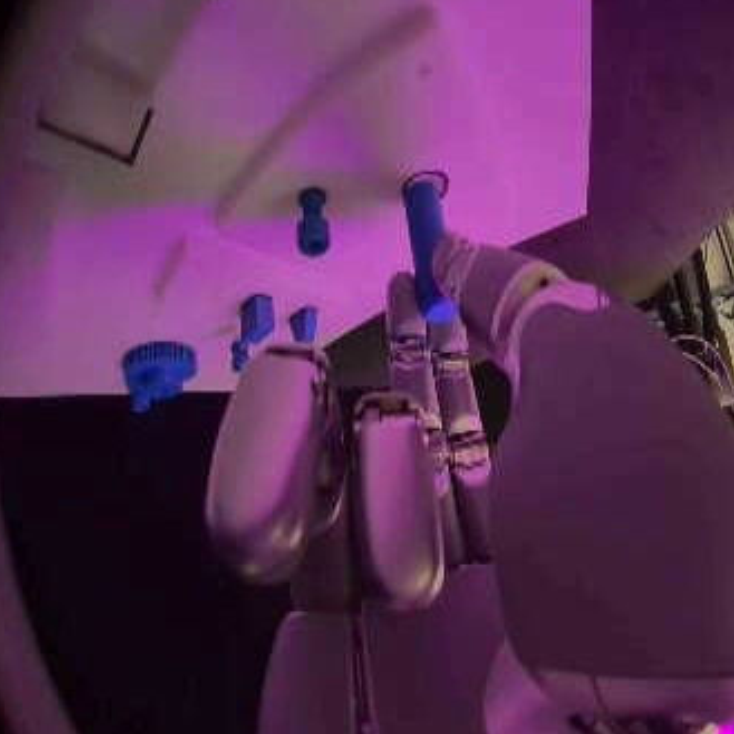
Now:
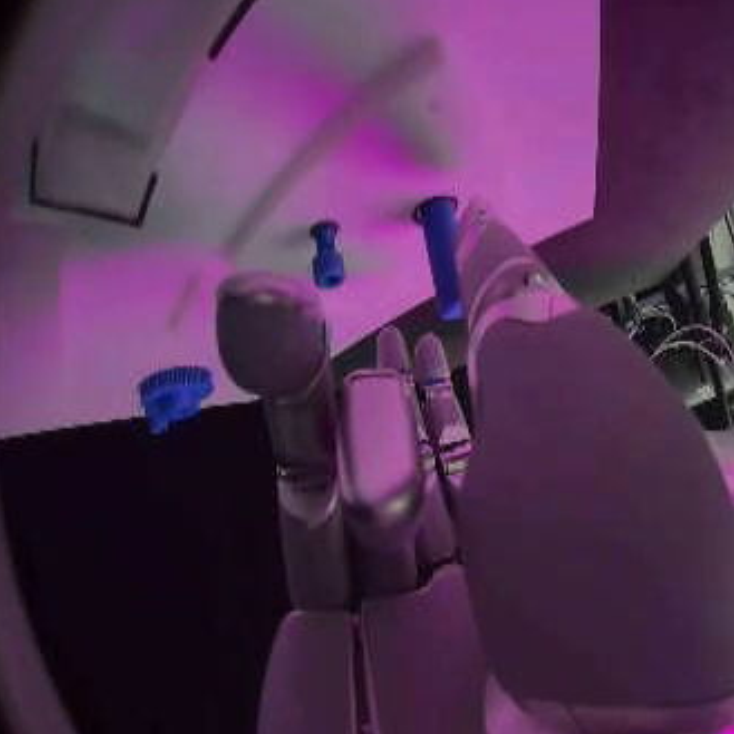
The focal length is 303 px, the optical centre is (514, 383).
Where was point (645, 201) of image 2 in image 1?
[638, 202]
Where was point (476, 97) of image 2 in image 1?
[467, 68]
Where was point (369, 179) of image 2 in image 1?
[359, 146]
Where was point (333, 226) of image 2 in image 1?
[321, 194]
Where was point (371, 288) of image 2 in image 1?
[359, 273]
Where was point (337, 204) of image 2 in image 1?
[327, 170]
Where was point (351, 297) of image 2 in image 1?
[334, 276]
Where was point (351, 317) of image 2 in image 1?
[334, 301]
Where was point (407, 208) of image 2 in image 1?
[396, 183]
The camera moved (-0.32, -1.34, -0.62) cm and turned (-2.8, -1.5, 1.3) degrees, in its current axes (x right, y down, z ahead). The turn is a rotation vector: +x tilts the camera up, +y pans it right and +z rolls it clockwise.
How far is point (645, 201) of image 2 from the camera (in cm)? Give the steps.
Match in image 1: (638, 202)
Lens distortion: too large to triangulate
Depth by eye ≈ 22.4 cm
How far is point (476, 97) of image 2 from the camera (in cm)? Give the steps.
Match in image 1: (467, 68)
Lens distortion: too large to triangulate
Depth by eye ≈ 8.4 cm
